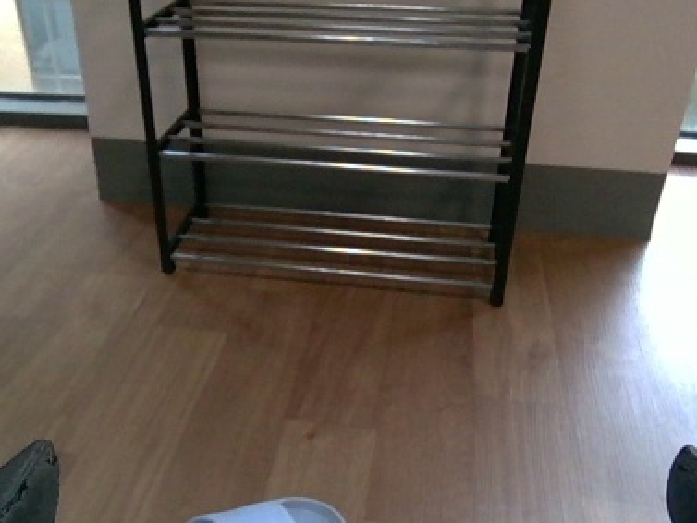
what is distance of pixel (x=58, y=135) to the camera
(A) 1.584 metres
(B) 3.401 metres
(A) 1.584 metres

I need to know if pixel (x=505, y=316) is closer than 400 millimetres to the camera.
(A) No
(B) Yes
(A) No

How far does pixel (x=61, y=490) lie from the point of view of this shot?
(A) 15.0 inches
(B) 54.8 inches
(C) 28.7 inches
(C) 28.7 inches

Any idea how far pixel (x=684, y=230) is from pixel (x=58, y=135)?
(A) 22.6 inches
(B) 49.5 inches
(B) 49.5 inches

